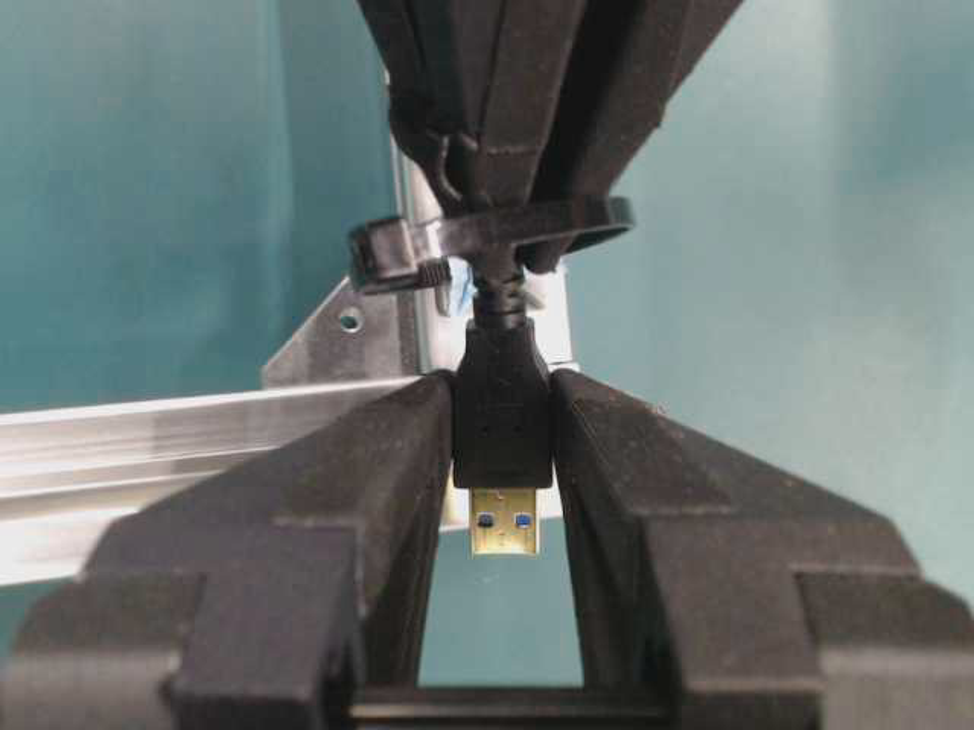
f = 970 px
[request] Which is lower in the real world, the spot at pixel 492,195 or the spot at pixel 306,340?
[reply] The spot at pixel 306,340
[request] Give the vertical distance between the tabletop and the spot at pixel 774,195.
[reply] 0 cm
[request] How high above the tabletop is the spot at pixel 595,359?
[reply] 0 cm
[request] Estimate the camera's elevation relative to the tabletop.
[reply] 21 cm
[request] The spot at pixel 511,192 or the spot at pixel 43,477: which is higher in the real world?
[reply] The spot at pixel 511,192
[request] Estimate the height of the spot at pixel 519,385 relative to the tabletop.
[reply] 7 cm
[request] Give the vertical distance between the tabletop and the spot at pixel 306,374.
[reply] 2 cm
